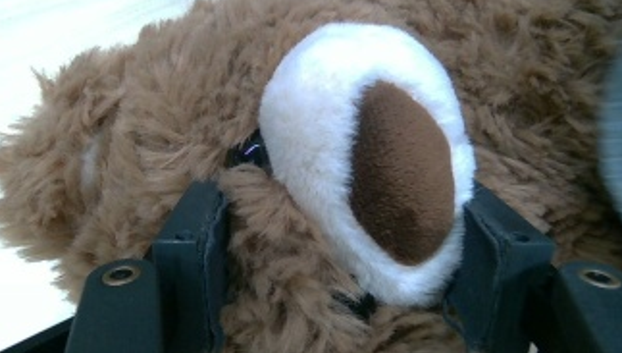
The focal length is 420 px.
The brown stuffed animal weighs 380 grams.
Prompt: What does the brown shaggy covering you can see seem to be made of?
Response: Synthetic plush fur

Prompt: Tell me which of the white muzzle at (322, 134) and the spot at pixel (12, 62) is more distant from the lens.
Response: The spot at pixel (12, 62).

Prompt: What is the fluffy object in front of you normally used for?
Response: Cuddling and play

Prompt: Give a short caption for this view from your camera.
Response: Close-up of a brown plush animal between gripper fingers

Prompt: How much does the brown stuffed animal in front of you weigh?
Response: The brown stuffed animal weighs 380 grams.

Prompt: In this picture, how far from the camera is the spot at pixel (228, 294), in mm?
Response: Approximately 91 millimetres.

